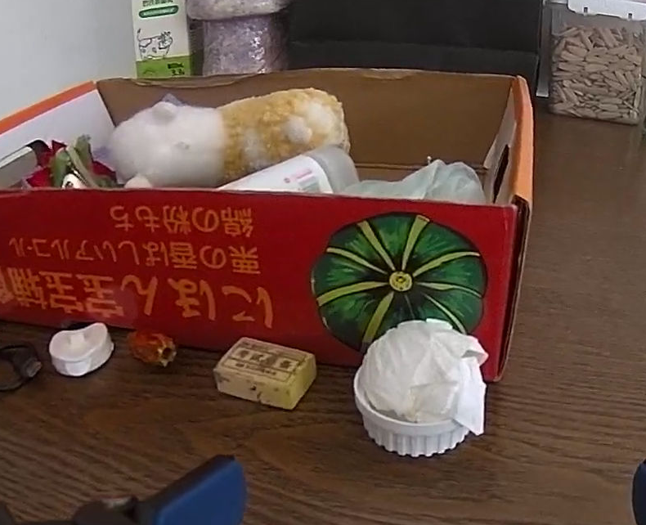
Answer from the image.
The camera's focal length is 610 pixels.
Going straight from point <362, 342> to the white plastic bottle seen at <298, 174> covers 3 inches.
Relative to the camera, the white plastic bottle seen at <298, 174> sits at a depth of 10 inches.
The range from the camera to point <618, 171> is 17 inches.
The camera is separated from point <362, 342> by 9 inches.
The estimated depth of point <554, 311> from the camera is 10 inches.
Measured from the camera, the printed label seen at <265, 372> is 8 inches away.
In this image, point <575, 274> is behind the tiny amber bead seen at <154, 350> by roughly 2 inches.
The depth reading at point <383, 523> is 7 inches.
